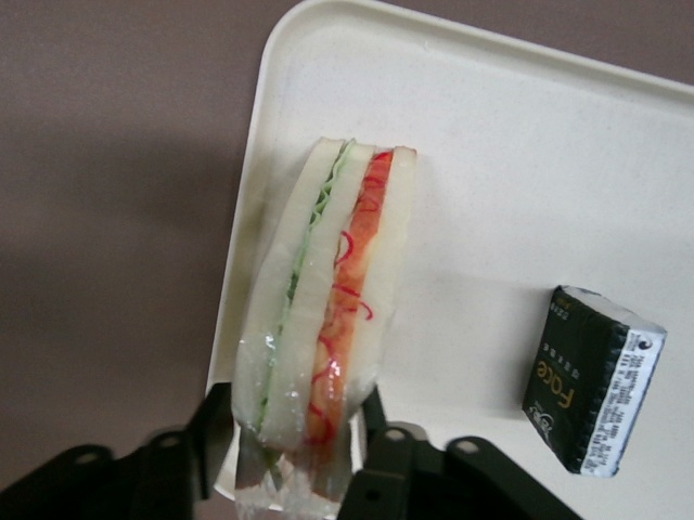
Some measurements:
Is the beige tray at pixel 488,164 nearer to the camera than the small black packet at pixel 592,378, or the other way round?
small black packet
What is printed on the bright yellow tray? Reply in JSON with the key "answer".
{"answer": "The tray is not bright yellow; it is off-white, and no printing can be seen on it."}
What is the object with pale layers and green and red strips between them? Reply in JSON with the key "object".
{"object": "a sandwich in clear plastic wrap"}
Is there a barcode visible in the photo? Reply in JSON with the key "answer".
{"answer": "yes"}
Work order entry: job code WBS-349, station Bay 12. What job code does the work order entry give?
The job code is WBS-349.
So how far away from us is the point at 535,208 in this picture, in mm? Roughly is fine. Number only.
209
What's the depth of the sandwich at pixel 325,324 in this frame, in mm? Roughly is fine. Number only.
133
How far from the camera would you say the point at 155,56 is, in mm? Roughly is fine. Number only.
193
